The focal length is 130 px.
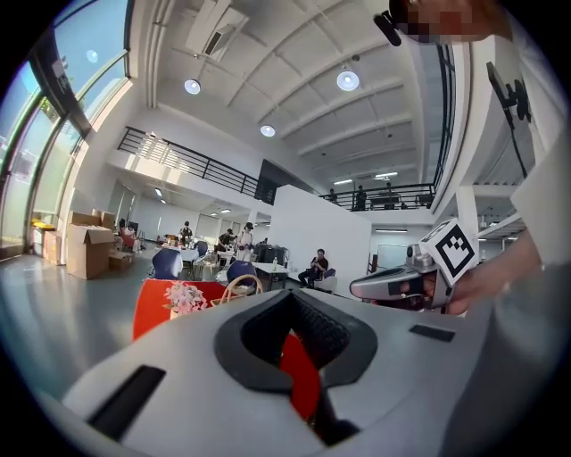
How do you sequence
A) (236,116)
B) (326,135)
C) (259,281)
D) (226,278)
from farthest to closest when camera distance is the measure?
(326,135), (236,116), (226,278), (259,281)

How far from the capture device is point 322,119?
15.001 feet

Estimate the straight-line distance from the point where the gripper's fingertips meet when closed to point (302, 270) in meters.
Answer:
4.23

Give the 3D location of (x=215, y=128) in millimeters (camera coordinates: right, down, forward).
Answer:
(-2588, -3505, 3908)

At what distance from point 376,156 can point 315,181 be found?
12.051 feet

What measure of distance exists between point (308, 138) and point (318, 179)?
2910 millimetres

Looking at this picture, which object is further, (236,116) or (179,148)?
(236,116)

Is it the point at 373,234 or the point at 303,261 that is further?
the point at 373,234

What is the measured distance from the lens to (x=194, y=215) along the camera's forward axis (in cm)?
663.8

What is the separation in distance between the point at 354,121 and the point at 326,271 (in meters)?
5.74

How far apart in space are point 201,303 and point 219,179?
4821mm

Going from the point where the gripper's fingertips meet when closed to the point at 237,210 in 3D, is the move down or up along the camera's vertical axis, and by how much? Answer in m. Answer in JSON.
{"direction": "up", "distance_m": 0.725}

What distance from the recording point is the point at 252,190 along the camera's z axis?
5562mm

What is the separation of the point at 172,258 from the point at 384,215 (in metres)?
5.56

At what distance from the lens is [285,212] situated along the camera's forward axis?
514.5 cm

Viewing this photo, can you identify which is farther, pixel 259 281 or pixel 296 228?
pixel 296 228

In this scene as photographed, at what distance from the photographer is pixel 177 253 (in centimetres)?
160.7

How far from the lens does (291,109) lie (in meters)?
4.33

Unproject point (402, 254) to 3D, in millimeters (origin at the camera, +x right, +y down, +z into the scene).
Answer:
(4346, 1090, 4105)

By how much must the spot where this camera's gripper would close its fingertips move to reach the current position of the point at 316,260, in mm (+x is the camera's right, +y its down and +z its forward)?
(784, 883, 3460)

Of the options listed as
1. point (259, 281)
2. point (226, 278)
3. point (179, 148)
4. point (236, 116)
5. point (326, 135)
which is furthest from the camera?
point (326, 135)

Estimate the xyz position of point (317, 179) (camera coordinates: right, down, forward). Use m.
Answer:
(1.877, -2.897, 8.106)

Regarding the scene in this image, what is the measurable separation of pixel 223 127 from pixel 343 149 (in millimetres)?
5398

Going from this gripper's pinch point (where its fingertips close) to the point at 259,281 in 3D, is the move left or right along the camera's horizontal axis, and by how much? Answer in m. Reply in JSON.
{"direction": "left", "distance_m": 0.111}

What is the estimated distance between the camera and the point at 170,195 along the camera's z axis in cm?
481.1

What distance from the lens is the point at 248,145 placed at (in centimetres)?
488.9

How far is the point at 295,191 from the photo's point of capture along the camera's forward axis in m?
4.98
